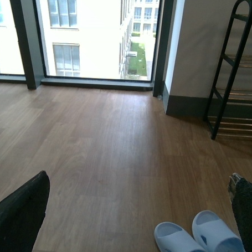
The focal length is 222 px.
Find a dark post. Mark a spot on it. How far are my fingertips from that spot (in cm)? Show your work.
Where the fingertips would meet: pixel (137, 179), depth: about 10.2 cm
Dark post: pixel (23, 41), depth: about 145.7 cm
Ahead = object depth - fingertip depth = 145.7 - 10.2 = 135.5 cm
Right of the fingertips: about -63.2 cm
Down from the fingertips: about -62.6 cm
Distance = sqrt(ahead^2 + right^2 + down^2) = sqrt(135.5^2 + (-63.2)^2 + (-62.6)^2) = 162.1 cm
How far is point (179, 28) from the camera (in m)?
1.04
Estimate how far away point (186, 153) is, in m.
0.92
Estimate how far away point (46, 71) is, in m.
1.72
